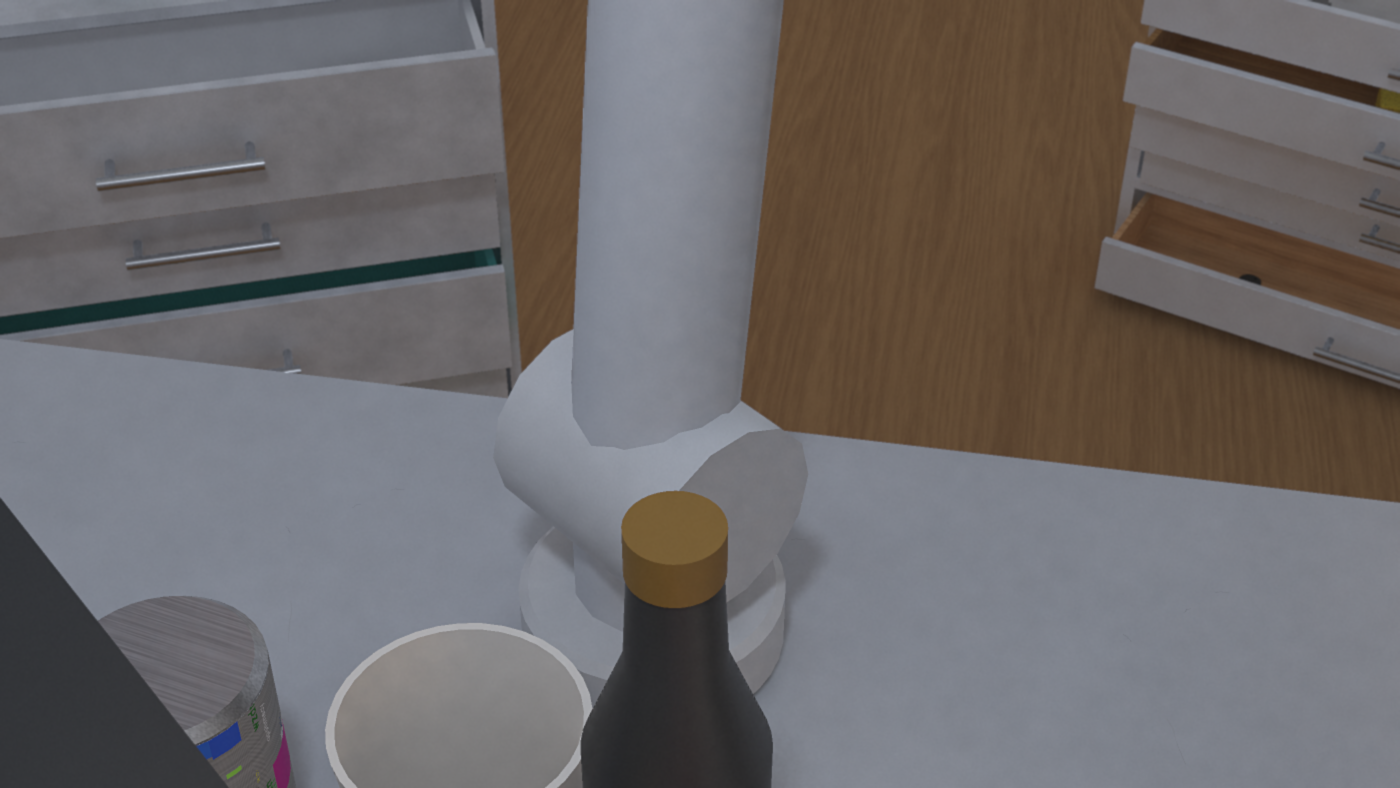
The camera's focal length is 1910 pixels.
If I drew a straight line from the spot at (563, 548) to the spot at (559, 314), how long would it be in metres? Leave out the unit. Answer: 1.565
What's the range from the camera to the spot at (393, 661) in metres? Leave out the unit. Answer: 0.667
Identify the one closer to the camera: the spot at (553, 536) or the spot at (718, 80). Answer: spot at (718, 80)
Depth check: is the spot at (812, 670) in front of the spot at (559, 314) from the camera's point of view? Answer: yep
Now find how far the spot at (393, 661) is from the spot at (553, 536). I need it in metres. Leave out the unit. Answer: 0.158
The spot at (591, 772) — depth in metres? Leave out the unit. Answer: 0.582
